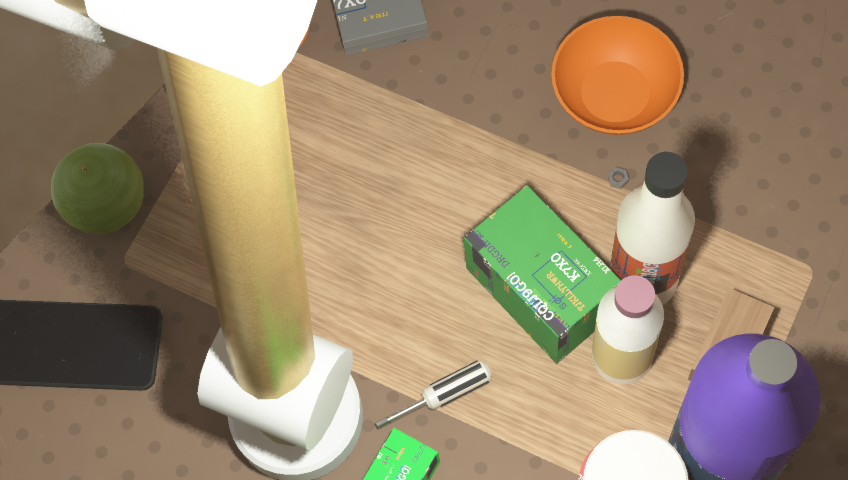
Input: What's the z-distance of point <291, 429> from the camera?
Output: 1.14 metres.
Input: Determine the distance from the bowl near <617, 75> to the nut near <620, 173>.
Output: 0.10 metres.
Input: depth check: the nut near <620, 173> vs the bottle near <655, 227>, which is farther
Output: The nut.
Input: I want to know how far point <411, 150> is from the camera.
Output: 1.38 metres.
Input: What is the depth value of the bowl near <617, 75>?
Output: 1.39 metres.
